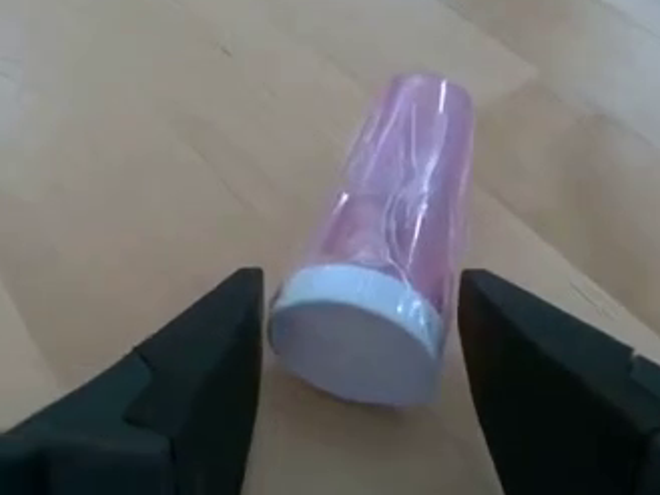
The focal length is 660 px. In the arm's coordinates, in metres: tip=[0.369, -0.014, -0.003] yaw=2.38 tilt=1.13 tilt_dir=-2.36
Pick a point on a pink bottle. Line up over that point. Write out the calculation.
Pink bottle: at (364, 305)
Where the gripper would land: (377, 295)
Error right in the image ~ -0.004 m
Error up in the image ~ -0.010 m
Image right, in the arm's axes = (cos(yaw), sin(yaw)) = (cos(2.38), sin(2.38)) = (-0.724, 0.690)
Image up, in the arm's axes = (-sin(yaw), cos(yaw)) = (-0.690, -0.724)
Move = error right * image right + error up * image up = -0.004 * (-0.724, 0.690) + (-0.010) * (-0.690, -0.724) = (0.010, 0.004) m
New position = tip + move = (0.369, -0.014) + (0.010, 0.004) = (0.379, -0.010) m
Length of the move = sqrt(0.010**2 + 0.004**2) = 0.011 m
Lined up to begin with (within 0.02 m)? 0.011 < 0.02, so yes
